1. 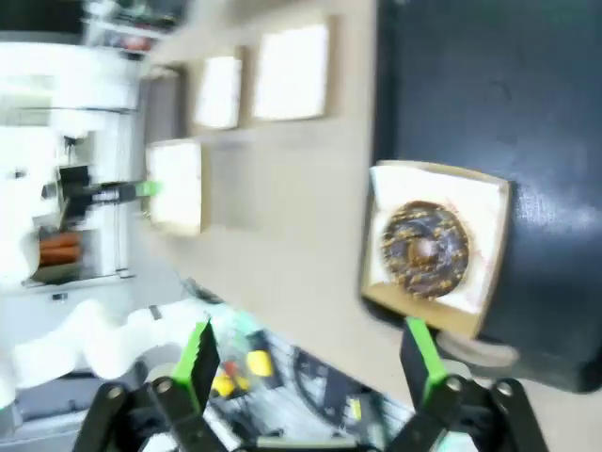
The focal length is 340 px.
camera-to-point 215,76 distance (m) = 0.590
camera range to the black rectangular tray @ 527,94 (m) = 0.244
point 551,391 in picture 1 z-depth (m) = 0.245
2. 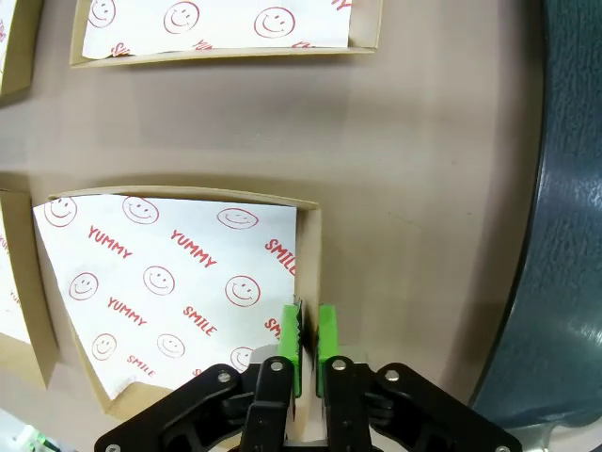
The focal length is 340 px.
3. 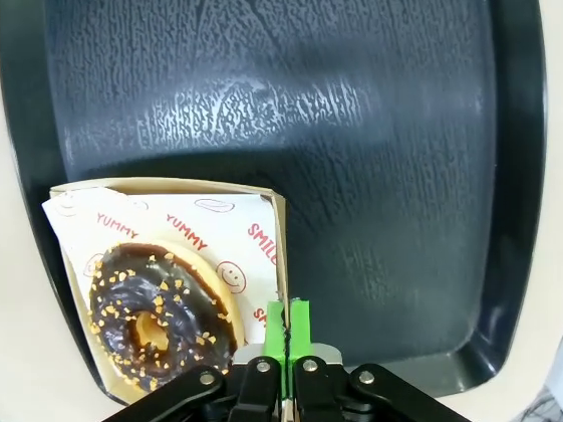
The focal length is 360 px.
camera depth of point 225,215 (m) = 0.153
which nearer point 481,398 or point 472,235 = point 472,235
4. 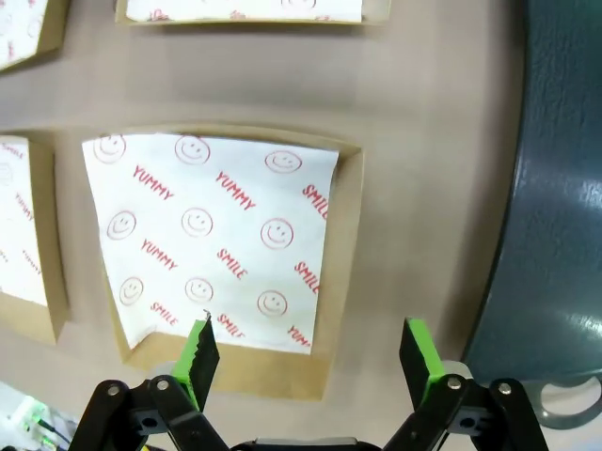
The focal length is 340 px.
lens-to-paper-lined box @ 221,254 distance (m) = 0.192
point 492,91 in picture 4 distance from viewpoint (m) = 0.156
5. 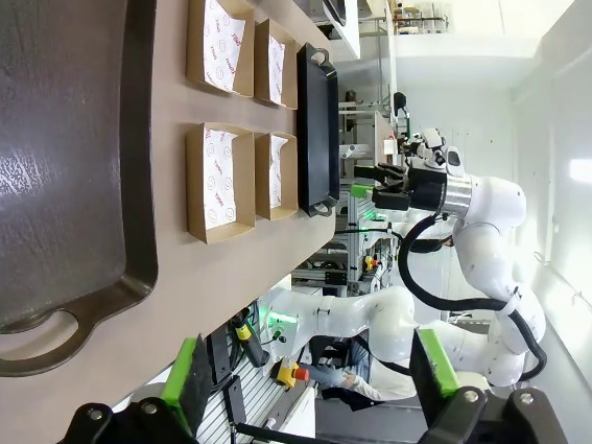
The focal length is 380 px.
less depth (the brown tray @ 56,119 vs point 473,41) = brown tray @ 56,119
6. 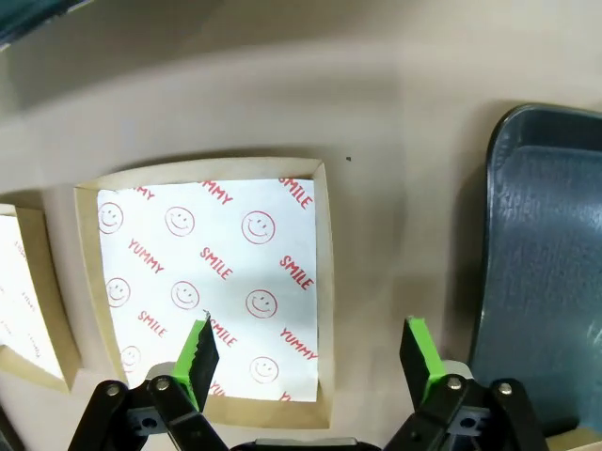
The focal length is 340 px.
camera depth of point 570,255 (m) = 0.156
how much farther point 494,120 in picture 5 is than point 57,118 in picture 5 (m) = 3.868
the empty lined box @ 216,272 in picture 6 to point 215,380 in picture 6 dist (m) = 0.075
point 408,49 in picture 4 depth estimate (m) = 0.153
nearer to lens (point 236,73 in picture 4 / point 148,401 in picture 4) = point 148,401 in picture 4
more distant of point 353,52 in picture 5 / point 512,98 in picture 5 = point 512,98 in picture 5
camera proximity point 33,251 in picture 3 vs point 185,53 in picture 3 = point 185,53 in picture 3
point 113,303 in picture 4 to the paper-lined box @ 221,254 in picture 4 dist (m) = 0.073
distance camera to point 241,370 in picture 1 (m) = 0.878
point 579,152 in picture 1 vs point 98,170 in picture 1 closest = point 579,152 in picture 1
